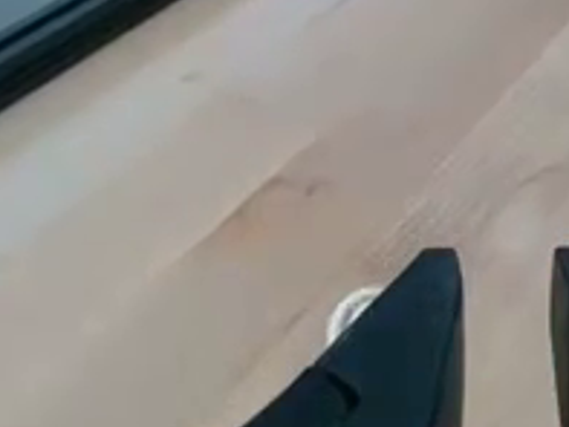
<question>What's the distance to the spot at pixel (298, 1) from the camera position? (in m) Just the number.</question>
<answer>0.429</answer>
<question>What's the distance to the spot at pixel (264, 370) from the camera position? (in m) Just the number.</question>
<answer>0.280</answer>
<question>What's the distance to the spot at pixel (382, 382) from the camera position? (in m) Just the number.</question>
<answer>0.073</answer>
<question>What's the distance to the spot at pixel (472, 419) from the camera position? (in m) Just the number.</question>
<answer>0.261</answer>
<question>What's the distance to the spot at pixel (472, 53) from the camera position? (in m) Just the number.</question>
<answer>0.389</answer>
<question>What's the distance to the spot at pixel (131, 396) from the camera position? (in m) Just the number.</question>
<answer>0.278</answer>
